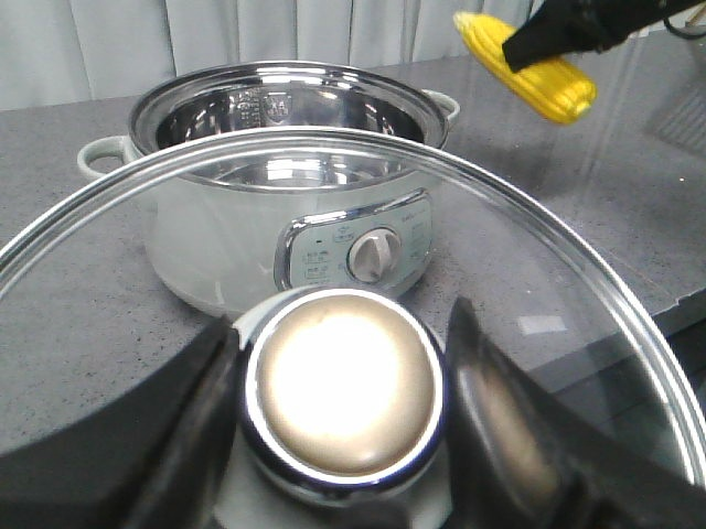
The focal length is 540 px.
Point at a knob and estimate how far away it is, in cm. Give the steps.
Position in the image: (373, 256)
Edges: (353, 276), (395, 234)
Size in the image = sqrt((395 - 353)^2 + (276 - 234)^2) = 59 px
True size: about 4.0 cm
Distance = focal length * true size / size in the image = 540 * 4.0 / 59 = 36.6 cm
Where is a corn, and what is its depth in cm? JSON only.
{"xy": [553, 85], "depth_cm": 44.4}
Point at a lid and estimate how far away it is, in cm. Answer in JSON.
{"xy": [92, 320], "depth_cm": 41.8}
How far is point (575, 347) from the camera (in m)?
0.419
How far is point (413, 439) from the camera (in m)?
0.101
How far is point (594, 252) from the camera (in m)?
0.183
